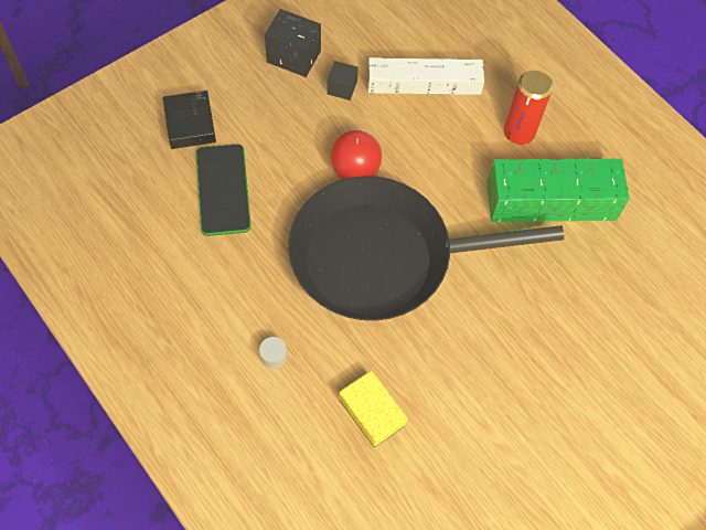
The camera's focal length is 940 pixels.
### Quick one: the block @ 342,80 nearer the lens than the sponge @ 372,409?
no

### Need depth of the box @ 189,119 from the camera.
1.50 meters

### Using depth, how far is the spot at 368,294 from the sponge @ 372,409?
0.19 meters

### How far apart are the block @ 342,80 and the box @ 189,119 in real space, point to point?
0.25 meters

